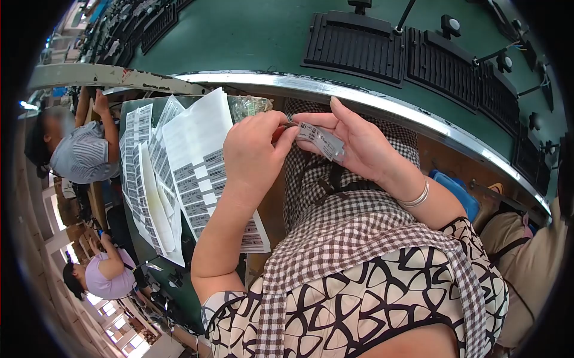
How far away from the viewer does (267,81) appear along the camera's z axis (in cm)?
29.9

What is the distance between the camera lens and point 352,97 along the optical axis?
0.897 feet

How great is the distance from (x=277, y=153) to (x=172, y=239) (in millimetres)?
382

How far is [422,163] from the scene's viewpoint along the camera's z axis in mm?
1003

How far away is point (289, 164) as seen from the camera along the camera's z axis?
1.580 feet

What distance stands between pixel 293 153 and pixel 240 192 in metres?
0.276

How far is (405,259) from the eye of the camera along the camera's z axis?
14.5cm

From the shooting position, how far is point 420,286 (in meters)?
0.132

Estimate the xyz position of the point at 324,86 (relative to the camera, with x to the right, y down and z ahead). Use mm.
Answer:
(53, -157, 278)

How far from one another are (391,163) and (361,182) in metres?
0.130

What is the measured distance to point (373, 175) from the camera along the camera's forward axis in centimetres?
22.3

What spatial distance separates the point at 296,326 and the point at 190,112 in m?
0.388

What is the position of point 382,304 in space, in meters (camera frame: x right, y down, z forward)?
(0.089, 0.125, 0.135)

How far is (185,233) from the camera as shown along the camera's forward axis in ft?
1.259

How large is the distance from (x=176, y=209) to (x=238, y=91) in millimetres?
342

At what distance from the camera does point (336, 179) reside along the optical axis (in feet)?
1.167

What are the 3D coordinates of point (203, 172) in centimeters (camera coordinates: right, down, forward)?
(-17.5, -1.2, 32.9)
